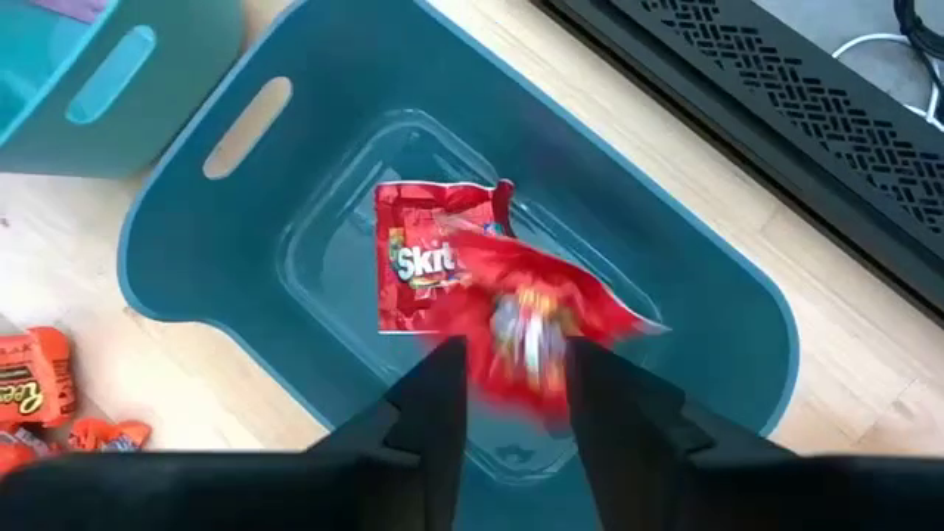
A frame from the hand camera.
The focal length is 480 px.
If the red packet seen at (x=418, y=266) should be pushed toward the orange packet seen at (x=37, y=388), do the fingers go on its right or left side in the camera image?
right
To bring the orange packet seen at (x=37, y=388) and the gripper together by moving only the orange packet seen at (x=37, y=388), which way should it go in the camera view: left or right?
right
